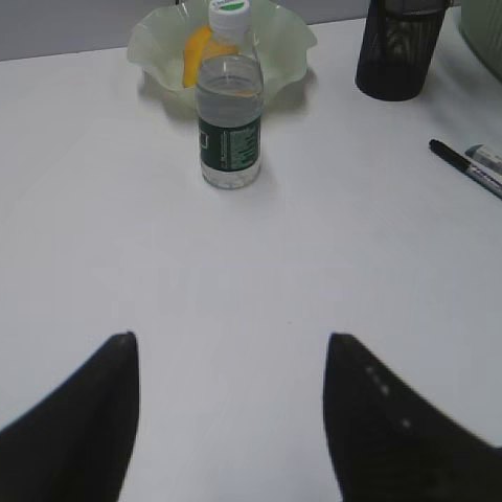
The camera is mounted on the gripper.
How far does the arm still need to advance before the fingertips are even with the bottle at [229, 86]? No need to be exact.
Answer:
34 centimetres
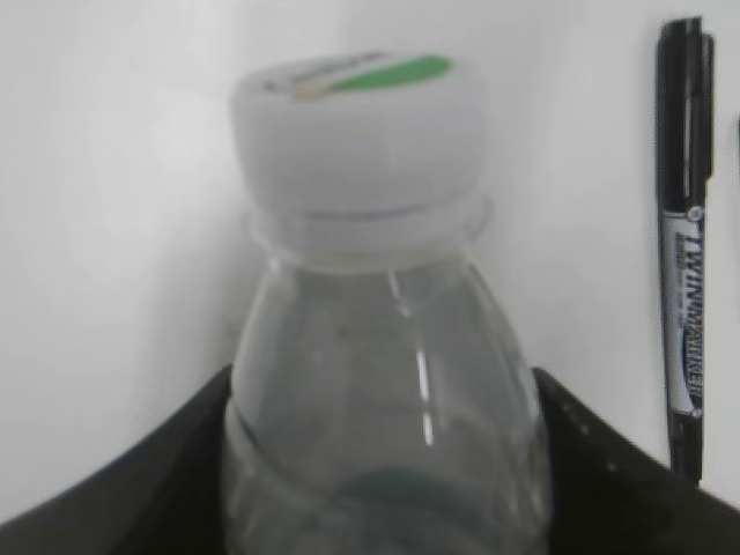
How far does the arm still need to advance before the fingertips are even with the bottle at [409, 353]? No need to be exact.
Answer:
4 centimetres
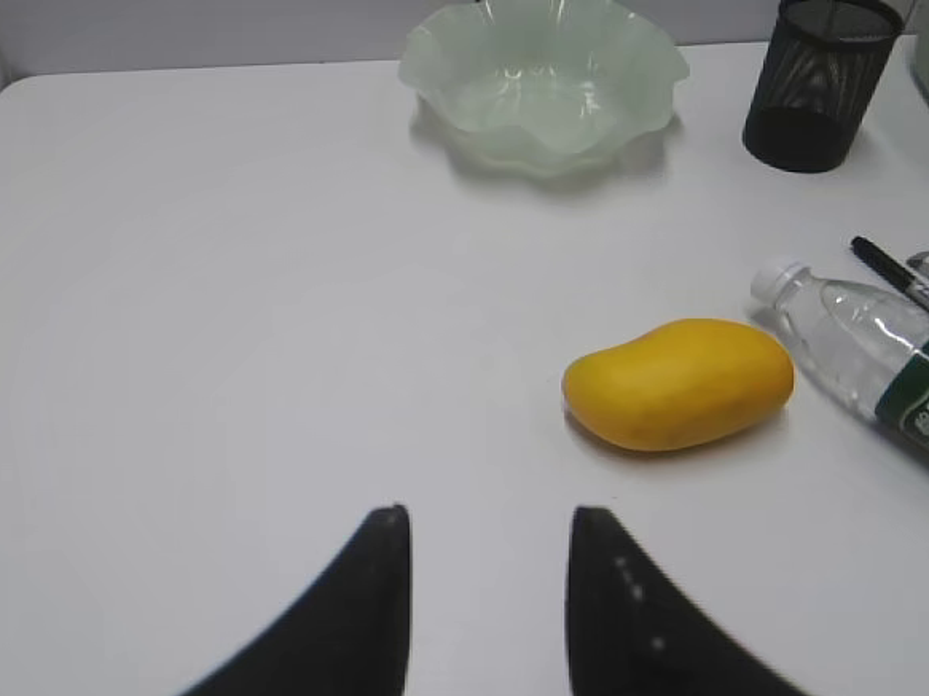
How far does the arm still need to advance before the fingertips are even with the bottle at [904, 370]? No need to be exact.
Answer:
27 centimetres
